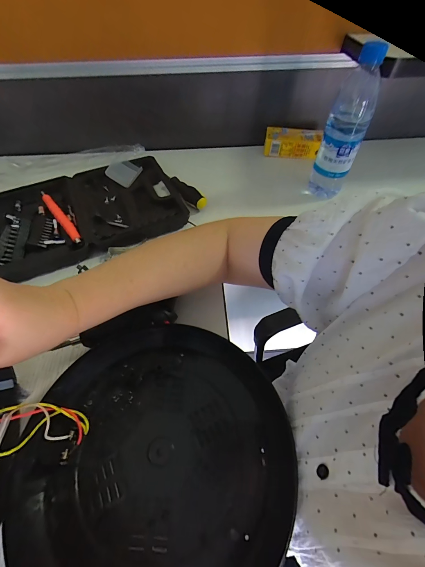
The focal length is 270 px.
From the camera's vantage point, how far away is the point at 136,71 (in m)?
0.501

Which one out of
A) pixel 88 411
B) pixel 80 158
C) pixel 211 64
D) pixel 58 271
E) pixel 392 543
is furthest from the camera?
pixel 80 158

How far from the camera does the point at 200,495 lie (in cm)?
25.4

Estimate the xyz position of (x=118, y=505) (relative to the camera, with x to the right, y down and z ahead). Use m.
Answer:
(-0.089, 0.210, 0.252)

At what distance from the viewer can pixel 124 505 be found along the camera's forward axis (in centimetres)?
25.2

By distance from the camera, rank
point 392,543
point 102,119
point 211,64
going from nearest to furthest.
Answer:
point 392,543 → point 211,64 → point 102,119

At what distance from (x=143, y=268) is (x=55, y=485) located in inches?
8.93

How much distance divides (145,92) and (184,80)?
0.289 feet

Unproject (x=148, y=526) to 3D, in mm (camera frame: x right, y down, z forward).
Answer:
(-59, 221, 242)

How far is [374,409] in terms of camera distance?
8.33 inches

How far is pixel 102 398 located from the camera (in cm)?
30.6

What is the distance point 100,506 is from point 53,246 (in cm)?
35.6

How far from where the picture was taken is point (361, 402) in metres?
0.218

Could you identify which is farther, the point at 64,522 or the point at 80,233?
the point at 80,233

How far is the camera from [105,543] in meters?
0.237

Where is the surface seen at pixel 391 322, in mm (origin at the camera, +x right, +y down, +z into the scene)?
(141, 30, 209)

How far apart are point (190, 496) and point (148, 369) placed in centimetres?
13.2

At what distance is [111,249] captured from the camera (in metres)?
0.430

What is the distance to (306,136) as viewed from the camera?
1.917 ft

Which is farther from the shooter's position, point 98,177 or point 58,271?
point 98,177

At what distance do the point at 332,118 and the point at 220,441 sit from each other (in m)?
0.494

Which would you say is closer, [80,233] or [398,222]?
[398,222]

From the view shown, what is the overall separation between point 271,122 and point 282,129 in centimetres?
8.7
